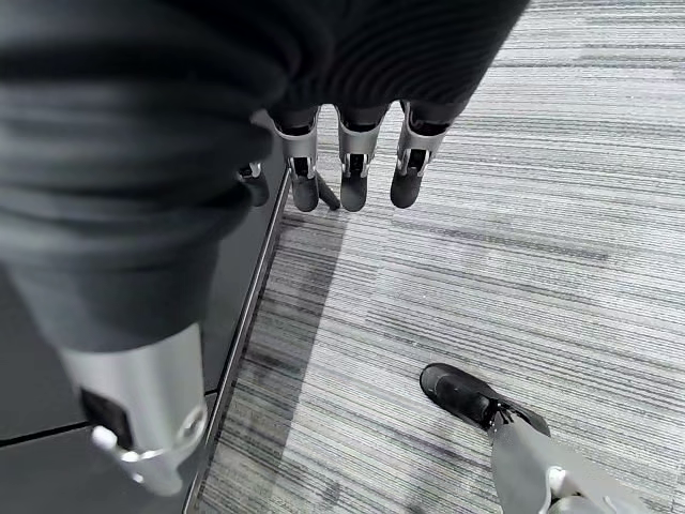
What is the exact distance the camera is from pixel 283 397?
62.8 centimetres

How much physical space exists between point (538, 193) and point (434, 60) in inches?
22.76

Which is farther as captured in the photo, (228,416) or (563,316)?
(228,416)

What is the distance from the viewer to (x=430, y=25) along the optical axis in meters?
0.06

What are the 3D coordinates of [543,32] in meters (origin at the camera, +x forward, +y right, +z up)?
(0.590, 0.388, 0.419)

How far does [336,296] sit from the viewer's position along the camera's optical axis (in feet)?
2.07

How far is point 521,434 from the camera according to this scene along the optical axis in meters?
0.35

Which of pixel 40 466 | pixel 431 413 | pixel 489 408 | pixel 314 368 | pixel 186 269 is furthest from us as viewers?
pixel 314 368

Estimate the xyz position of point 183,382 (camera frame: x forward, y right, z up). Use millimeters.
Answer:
(73, -30, -24)

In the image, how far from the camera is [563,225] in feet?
1.71

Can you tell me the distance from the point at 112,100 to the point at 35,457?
0.29 metres

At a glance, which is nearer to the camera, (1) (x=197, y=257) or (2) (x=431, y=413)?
(1) (x=197, y=257)

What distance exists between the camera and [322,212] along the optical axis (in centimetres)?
67.7

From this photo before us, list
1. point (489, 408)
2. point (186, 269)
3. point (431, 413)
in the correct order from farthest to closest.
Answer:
point (431, 413), point (489, 408), point (186, 269)

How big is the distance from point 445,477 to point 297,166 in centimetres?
54.4

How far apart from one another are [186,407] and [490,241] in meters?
0.57

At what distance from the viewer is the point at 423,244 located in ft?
1.94

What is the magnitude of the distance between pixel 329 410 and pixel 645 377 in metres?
0.46

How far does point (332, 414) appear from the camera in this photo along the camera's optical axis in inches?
23.22

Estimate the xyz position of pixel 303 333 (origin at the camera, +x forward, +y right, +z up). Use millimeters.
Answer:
(640, -38, -119)

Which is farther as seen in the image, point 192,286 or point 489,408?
point 489,408

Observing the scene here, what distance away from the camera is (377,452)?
55.2 cm

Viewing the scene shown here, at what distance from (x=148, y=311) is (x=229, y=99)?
0.04m
